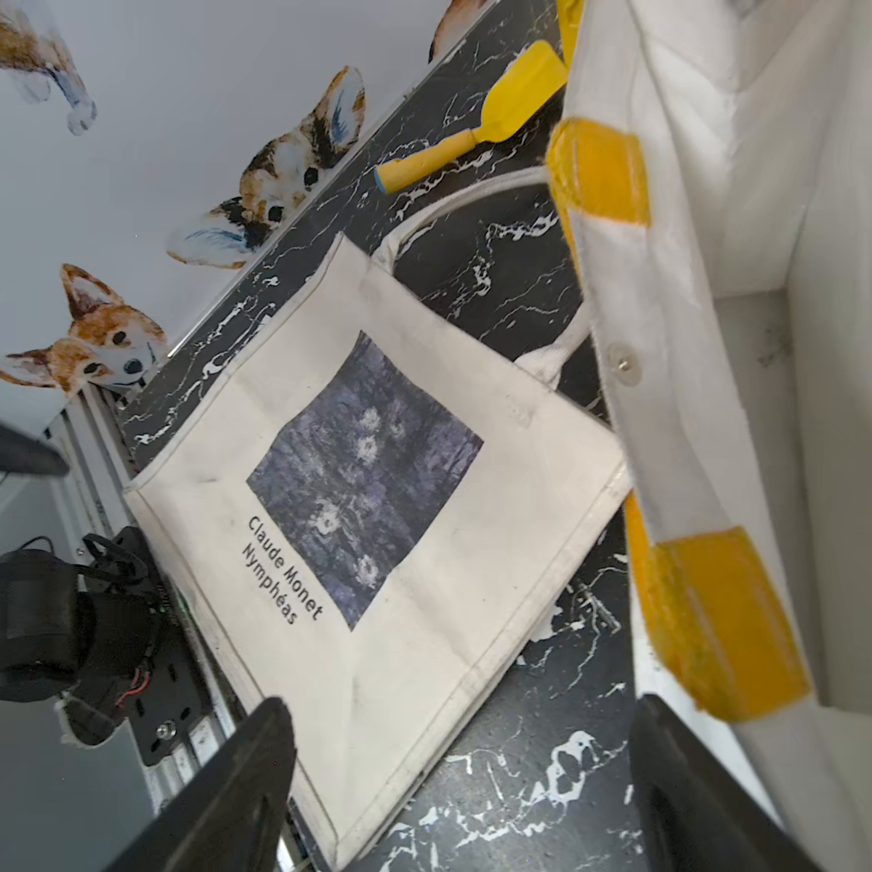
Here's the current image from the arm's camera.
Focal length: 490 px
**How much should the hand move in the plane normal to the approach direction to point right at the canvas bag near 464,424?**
1 cm left / 6 cm down.

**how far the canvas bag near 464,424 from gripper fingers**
26 cm.

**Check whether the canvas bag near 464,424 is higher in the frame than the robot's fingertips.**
Yes.

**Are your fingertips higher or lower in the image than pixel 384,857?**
Higher.

